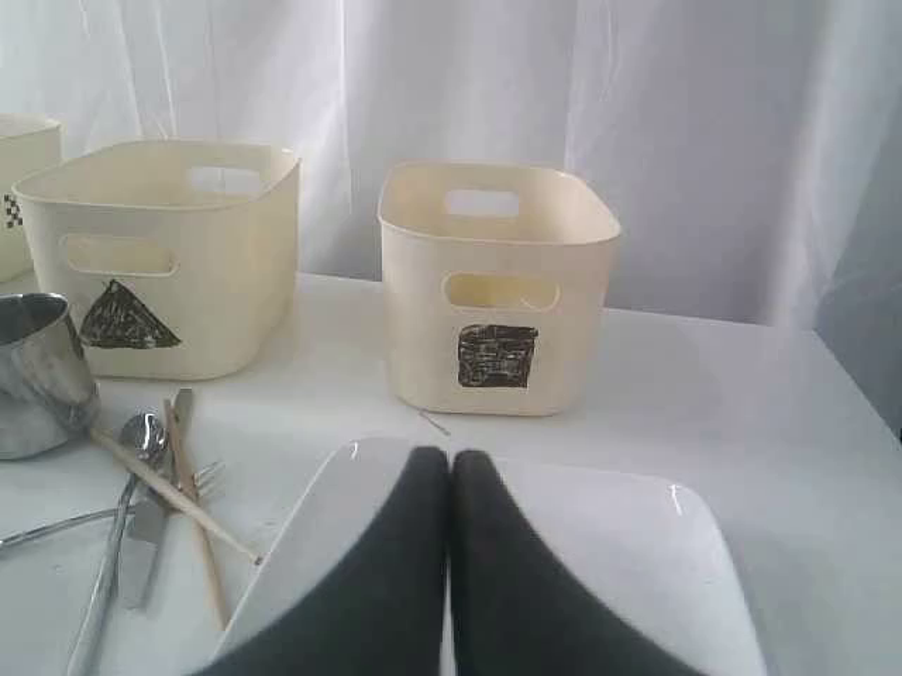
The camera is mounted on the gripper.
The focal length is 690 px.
Input: Would the spoon at pixel [143, 435] mostly fit inside a crop of the image's left half?
[1] no
[2] yes
Output: 2
Input: Would a person facing the camera need to reach to their right to get the big white plate at pixel [640, 538]?
[1] yes
[2] no
Output: 2
Input: Is the spoon at pixel [143, 435] lost if only the left half of the frame is kept?
[1] no
[2] yes
Output: 1
